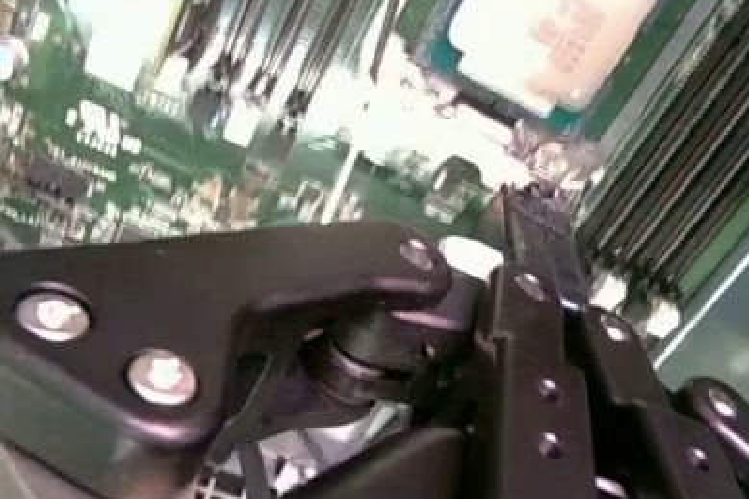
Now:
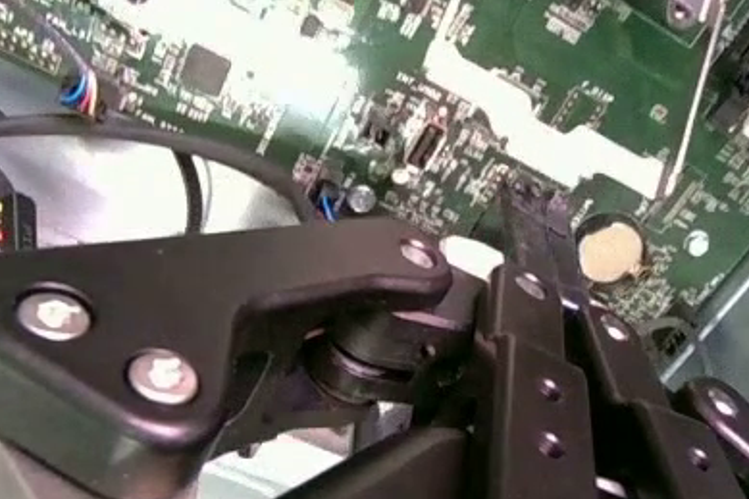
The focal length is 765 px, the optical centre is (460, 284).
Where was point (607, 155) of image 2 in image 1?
hidden
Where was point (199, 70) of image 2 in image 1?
hidden
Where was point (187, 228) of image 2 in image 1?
hidden
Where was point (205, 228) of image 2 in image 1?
hidden
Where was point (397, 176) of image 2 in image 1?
hidden
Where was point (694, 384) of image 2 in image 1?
on the gripper
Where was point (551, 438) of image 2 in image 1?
on the gripper
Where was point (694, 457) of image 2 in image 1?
on the gripper
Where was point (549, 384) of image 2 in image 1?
on the gripper
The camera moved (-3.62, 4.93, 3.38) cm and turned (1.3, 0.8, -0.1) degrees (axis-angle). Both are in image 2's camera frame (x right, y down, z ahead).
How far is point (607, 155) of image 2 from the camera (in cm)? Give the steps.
Match in image 1: hidden, so can't triangulate
Depth ≈ 16.3 cm
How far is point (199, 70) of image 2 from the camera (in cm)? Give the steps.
Match in image 1: hidden, so can't triangulate
Depth ≈ 19.8 cm
